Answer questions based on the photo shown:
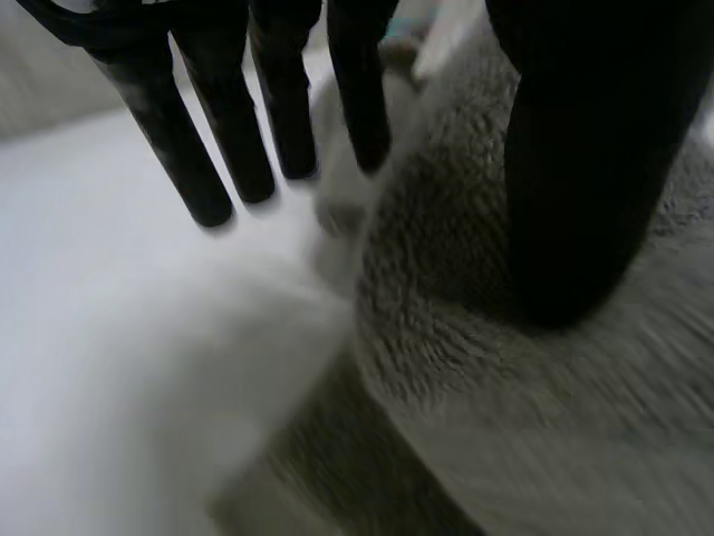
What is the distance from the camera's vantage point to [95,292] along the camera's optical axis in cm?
24.3

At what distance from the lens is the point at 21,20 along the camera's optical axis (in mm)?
523

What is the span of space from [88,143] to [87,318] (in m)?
0.351

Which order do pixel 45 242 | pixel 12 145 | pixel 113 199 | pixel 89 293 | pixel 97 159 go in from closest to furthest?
pixel 89 293, pixel 45 242, pixel 113 199, pixel 97 159, pixel 12 145

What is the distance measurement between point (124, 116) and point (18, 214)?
297mm

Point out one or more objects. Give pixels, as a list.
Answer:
- towel (469, 347)

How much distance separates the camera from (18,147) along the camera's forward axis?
20.26 inches

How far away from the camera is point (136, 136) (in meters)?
0.482

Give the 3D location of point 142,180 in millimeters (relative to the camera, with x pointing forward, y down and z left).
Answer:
(366, -77, 181)

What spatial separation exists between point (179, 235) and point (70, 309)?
7.9 centimetres

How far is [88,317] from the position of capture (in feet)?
0.745

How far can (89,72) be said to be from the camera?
23.20 inches

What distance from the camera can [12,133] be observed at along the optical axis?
54.9 cm

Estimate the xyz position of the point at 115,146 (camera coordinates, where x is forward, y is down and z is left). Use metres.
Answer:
(0.459, -0.132, 0.256)

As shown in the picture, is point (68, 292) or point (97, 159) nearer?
point (68, 292)

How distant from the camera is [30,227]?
31.4 centimetres

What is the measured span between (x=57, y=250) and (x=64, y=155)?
238mm

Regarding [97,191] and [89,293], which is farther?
[97,191]
